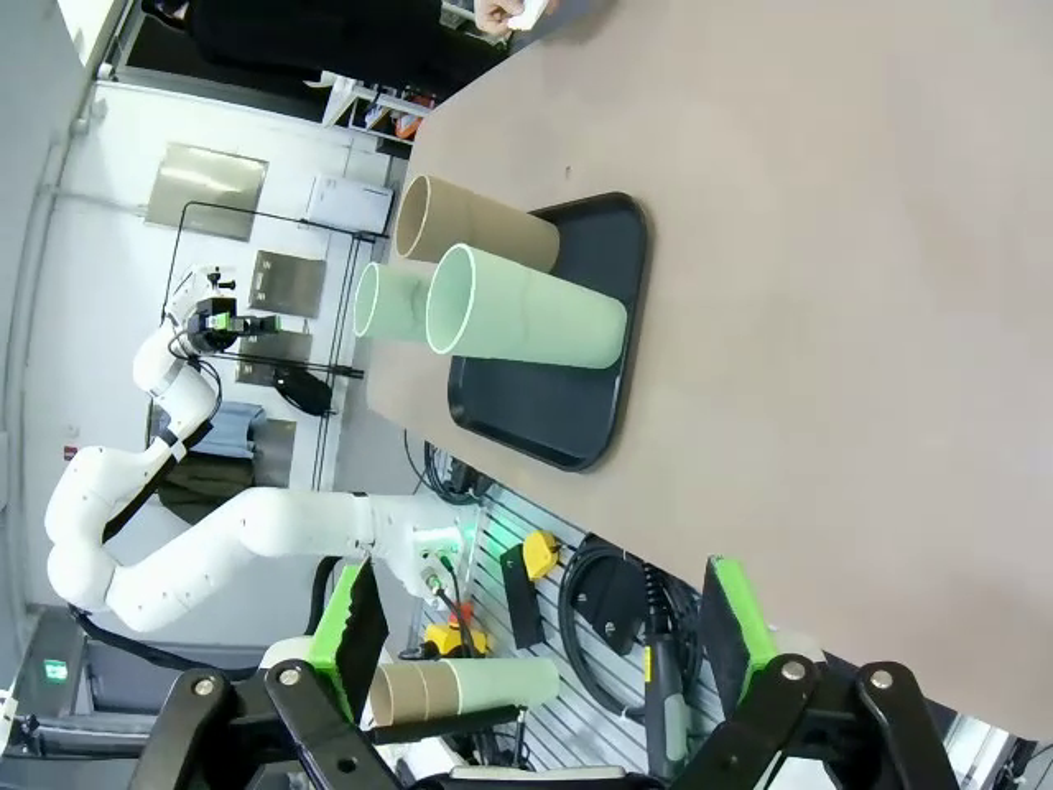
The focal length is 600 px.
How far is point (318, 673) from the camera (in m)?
0.100
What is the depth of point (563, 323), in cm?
47.1
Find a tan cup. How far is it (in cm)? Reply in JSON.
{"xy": [445, 214], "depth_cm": 53.5}
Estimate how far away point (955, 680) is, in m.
0.245
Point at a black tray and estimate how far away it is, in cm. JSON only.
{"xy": [553, 412], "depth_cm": 59.7}
